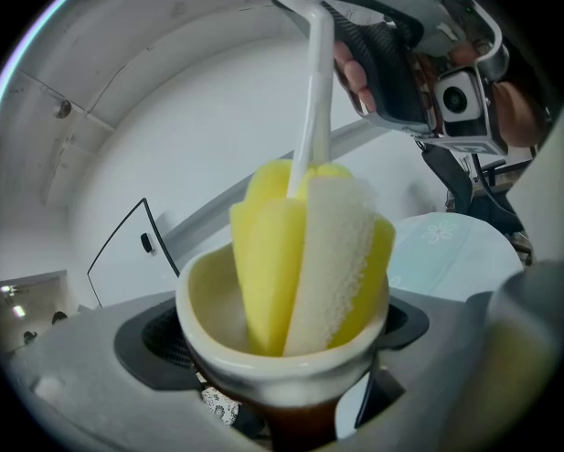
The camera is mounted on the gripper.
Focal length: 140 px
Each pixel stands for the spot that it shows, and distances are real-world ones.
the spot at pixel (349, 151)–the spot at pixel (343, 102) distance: 47.0 centimeters
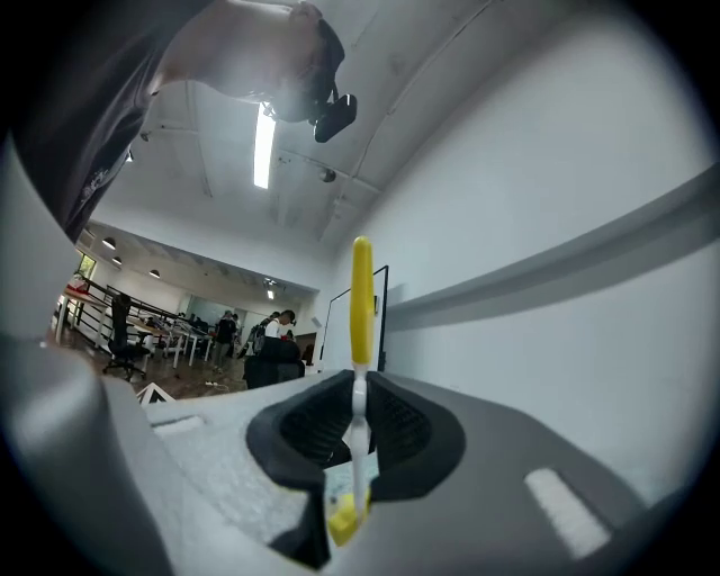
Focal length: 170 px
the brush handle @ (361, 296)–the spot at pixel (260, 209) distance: 379.5 centimeters
